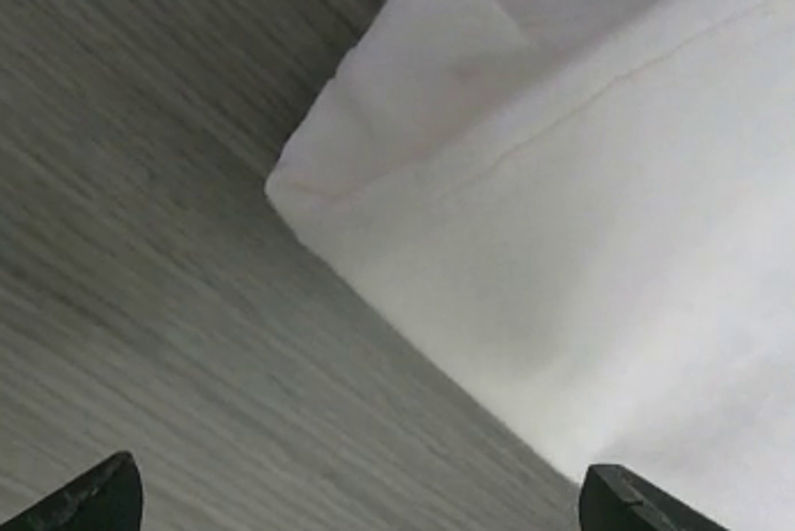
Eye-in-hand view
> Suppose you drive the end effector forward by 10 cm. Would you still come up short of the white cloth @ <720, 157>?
no
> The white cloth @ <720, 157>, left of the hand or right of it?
Right!
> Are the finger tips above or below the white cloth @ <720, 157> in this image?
Below
